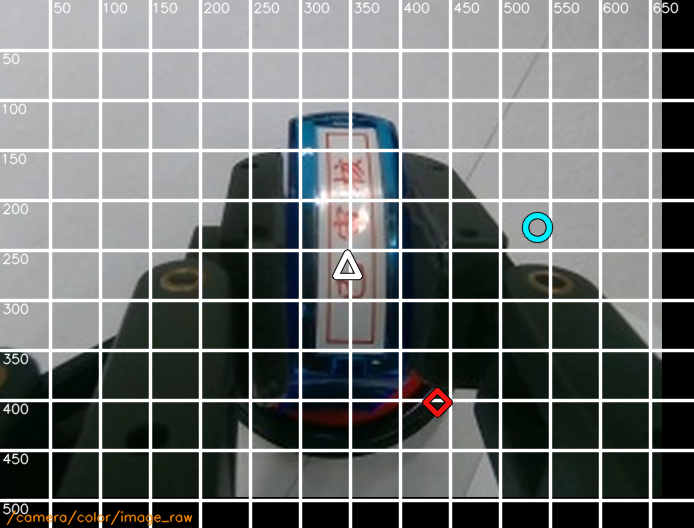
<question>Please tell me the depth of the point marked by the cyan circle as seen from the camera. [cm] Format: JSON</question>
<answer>{"result_cm": 16.4}</answer>
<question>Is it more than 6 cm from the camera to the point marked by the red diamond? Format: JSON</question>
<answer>{"result": true}</answer>
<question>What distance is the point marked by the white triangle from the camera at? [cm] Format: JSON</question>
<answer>{"result_cm": 10.0}</answer>
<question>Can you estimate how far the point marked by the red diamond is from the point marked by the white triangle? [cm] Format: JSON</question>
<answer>{"result_cm": 5.0}</answer>
